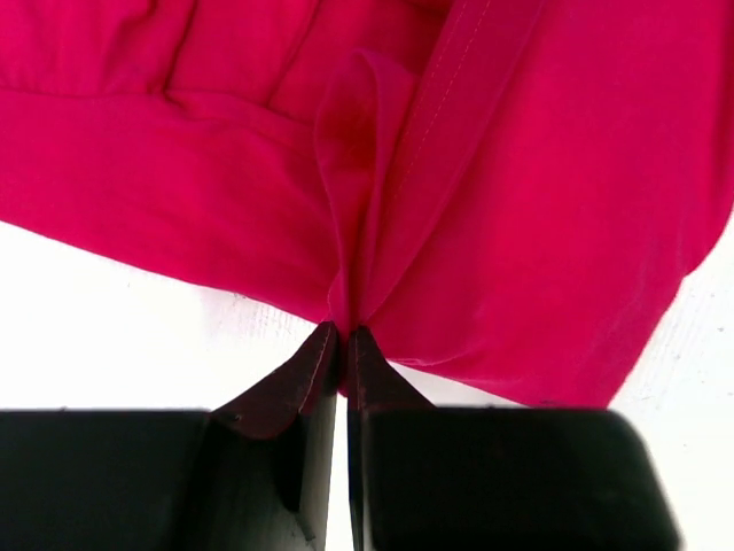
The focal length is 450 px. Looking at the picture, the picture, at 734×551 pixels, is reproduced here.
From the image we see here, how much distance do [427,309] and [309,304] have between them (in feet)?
0.190

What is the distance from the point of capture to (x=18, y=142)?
0.202 meters

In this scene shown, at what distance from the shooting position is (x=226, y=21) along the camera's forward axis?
186mm

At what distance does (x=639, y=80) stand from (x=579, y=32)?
30mm

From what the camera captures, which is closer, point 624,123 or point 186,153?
point 624,123

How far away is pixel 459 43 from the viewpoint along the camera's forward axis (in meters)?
0.156

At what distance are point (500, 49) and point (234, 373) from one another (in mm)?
191

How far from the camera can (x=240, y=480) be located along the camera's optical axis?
40 millimetres

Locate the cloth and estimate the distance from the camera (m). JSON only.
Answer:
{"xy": [481, 230], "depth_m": 0.180}

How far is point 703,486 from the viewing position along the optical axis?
25.6cm

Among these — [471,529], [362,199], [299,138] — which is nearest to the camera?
[471,529]

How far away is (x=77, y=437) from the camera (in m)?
0.033

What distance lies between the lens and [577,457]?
0.032 meters

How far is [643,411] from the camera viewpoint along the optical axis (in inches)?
9.55

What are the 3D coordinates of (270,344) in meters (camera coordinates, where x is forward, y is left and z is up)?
(0.231, 0.048, -0.032)

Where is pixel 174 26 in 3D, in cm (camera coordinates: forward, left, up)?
(18.6, 7.9, 10.7)

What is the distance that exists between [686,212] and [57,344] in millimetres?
304

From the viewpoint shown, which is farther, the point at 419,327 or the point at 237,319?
the point at 237,319
